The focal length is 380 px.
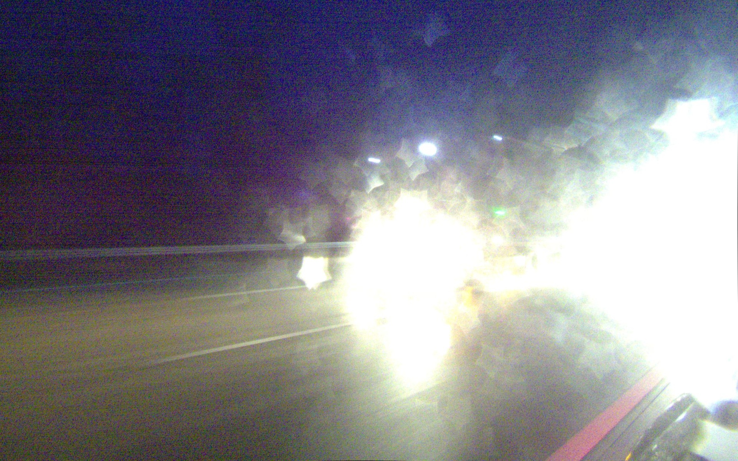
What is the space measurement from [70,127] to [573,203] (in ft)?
150

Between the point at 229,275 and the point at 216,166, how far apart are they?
46229 millimetres

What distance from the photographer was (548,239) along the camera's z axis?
12.1 m

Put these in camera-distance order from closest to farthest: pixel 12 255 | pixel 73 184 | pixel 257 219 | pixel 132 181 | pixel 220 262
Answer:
1. pixel 12 255
2. pixel 220 262
3. pixel 73 184
4. pixel 132 181
5. pixel 257 219

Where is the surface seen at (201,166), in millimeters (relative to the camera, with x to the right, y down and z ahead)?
(-18504, -6528, 43599)

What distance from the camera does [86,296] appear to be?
13.2 m

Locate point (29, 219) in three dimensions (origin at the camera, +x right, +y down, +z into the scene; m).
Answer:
(-21.60, -0.42, 24.60)

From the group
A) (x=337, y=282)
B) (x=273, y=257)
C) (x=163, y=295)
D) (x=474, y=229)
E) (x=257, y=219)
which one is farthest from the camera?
(x=257, y=219)

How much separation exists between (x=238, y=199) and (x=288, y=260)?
22914mm

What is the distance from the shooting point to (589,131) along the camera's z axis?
5900 centimetres

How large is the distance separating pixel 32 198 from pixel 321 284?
2624 centimetres

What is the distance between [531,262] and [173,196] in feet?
172

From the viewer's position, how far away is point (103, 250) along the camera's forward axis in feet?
45.0

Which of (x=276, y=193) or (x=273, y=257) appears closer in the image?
(x=273, y=257)

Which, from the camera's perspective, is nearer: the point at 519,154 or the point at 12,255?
the point at 519,154

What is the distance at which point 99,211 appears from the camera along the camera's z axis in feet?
89.3

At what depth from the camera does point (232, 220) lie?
4001cm

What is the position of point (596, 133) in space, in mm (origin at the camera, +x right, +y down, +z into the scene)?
(36002, -13733, 59087)

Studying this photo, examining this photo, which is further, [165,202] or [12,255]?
[165,202]

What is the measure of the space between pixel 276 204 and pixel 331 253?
89.7 ft

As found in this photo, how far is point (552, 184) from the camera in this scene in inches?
481

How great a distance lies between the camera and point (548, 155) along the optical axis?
12.0 meters

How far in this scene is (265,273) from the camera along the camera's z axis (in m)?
12.9
